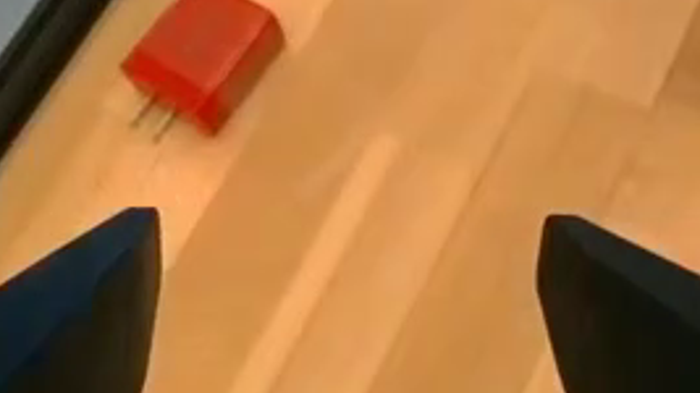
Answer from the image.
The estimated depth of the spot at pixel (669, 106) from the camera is 13 in.
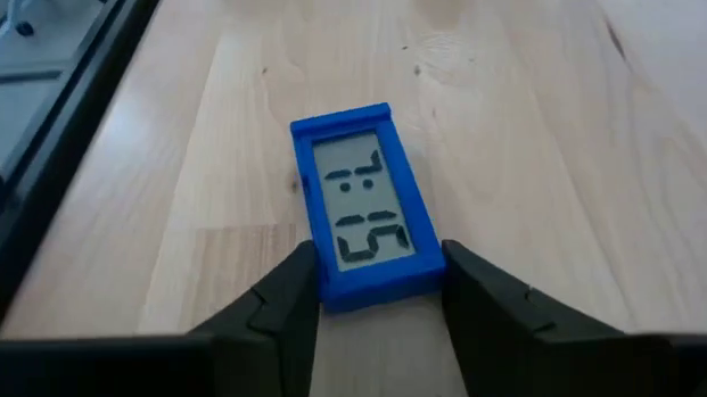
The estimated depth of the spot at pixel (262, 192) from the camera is 5 in.
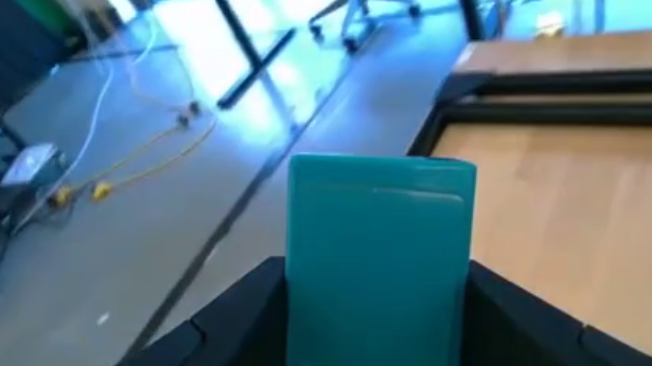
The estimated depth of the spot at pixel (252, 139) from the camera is 99 in.
